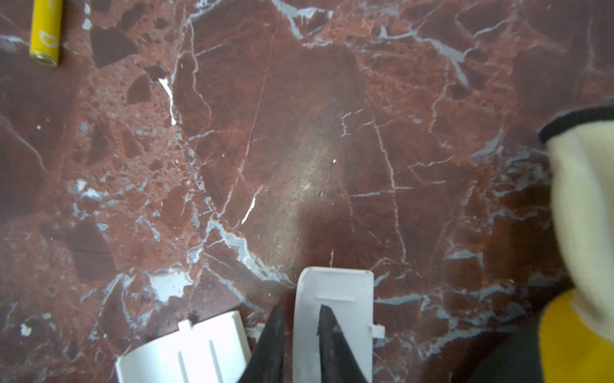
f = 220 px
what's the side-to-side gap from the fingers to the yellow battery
left: 137 mm
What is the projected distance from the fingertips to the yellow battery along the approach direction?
83 mm
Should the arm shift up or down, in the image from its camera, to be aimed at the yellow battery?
up
